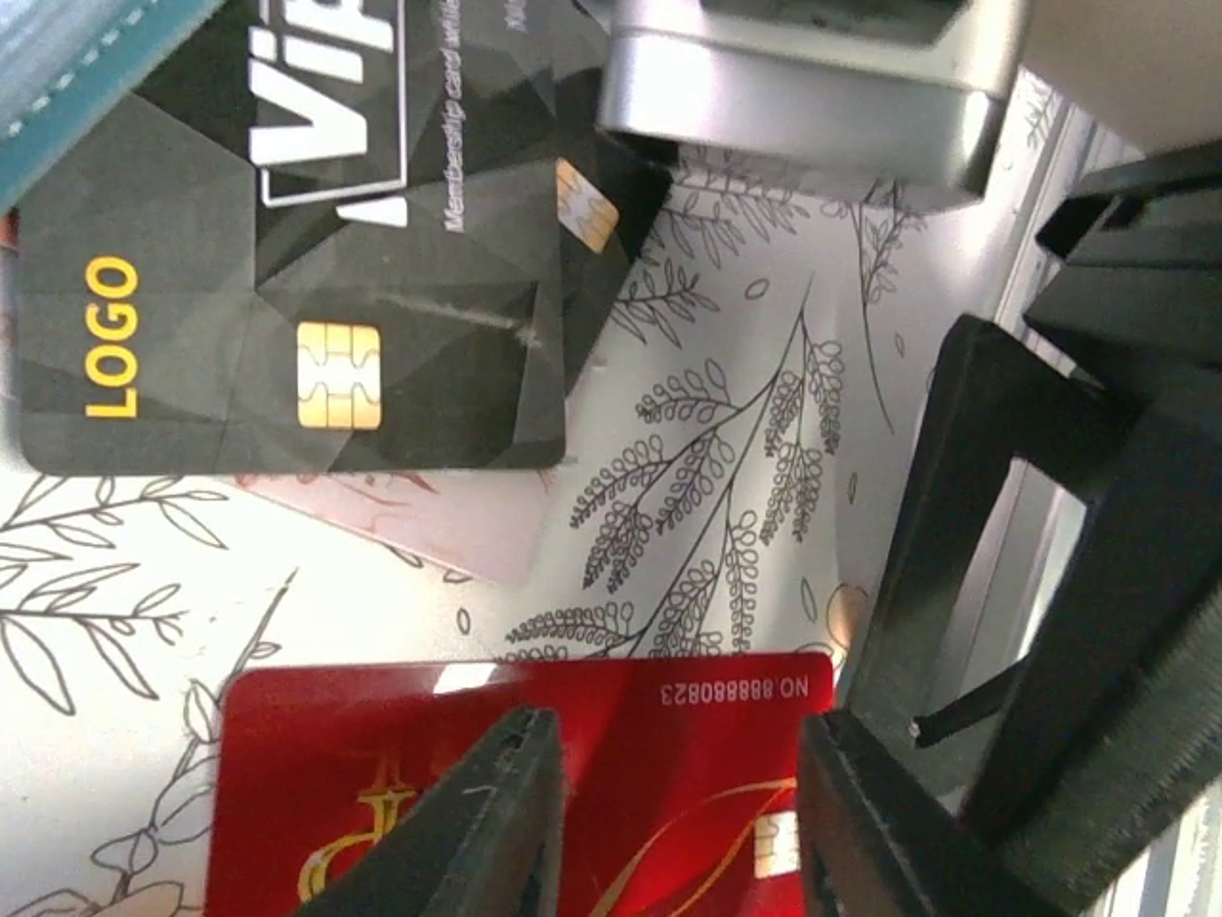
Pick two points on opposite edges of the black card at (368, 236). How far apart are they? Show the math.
Actual span: about 5.6 cm
Opposite edges: (21, 236), (558, 236)
Span in the image = 558 - 21 = 537 px
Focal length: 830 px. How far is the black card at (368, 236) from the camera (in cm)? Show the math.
Depth = focal length * actual span / span in the image = 830 * 5.6 / 537 = 8.7 cm
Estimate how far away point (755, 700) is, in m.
0.12
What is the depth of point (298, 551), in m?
0.09
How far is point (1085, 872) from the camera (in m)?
0.07
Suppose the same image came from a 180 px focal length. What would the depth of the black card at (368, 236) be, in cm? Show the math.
Depth = focal length * actual span / span in the image = 180 * 5.6 / 537 = 1.9 cm
